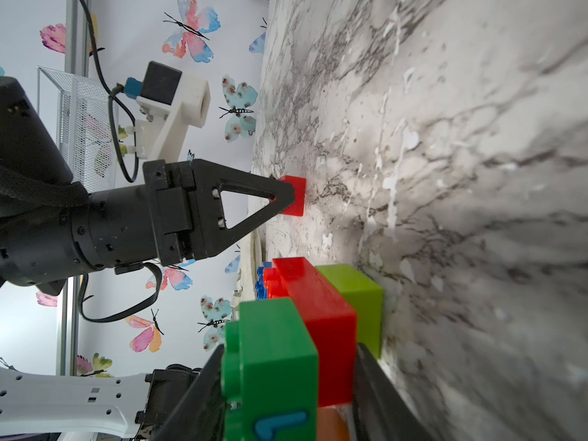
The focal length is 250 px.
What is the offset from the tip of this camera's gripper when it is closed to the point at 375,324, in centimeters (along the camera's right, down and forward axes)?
(3.7, -1.0, 0.8)

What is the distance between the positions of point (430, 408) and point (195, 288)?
0.700 metres

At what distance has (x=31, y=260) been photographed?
0.491ft

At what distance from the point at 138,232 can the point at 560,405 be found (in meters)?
0.193

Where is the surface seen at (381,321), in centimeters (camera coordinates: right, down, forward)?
(3.7, 4.0, 10.7)

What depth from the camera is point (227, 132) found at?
2.110 feet

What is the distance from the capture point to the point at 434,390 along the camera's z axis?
0.265 feet

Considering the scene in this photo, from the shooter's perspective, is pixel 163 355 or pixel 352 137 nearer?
pixel 352 137

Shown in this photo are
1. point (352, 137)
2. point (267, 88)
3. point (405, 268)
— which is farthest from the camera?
point (267, 88)

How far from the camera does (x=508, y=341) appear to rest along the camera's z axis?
0.207ft

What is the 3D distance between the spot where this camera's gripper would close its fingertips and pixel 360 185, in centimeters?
8.6

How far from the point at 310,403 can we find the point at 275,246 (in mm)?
234

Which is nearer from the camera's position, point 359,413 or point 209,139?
point 359,413

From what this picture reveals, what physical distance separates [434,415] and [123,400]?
41.8 centimetres

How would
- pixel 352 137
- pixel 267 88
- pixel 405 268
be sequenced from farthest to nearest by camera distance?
1. pixel 267 88
2. pixel 352 137
3. pixel 405 268

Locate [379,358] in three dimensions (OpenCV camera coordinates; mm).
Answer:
(36, 54, 106)

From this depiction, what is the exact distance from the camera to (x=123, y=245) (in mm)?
161

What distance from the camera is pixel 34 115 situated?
13.4cm

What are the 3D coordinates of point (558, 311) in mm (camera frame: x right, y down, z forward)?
(56, 18, 55)

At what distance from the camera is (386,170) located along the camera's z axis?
11.3 cm

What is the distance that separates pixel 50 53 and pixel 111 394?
2.106 ft

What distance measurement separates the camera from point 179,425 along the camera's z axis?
61mm

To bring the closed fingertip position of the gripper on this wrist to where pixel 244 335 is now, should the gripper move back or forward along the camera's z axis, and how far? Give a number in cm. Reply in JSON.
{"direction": "back", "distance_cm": 2.8}

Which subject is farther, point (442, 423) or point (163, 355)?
point (163, 355)

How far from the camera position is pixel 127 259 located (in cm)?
16.8

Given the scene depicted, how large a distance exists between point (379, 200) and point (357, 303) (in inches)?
1.76

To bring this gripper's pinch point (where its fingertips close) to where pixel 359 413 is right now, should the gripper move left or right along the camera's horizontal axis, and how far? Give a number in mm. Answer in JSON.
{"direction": "right", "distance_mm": 24}
